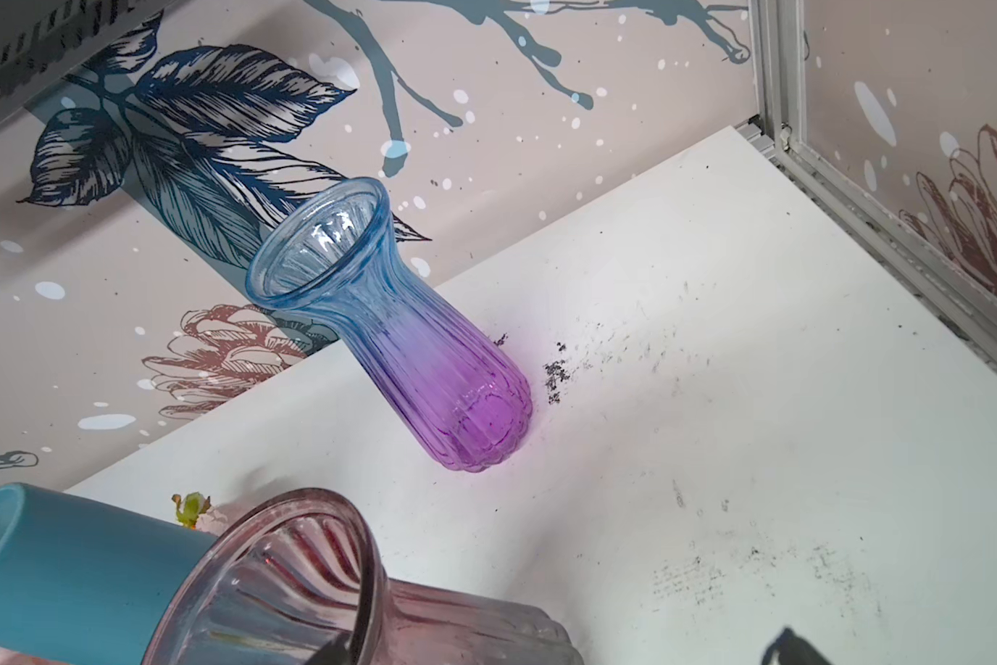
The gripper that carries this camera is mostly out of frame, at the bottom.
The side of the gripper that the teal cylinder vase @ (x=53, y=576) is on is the left.
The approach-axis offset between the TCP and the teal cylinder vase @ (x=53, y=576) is 5 inches.
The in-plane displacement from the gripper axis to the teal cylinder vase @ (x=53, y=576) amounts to 11 inches to the left and 5 inches down.
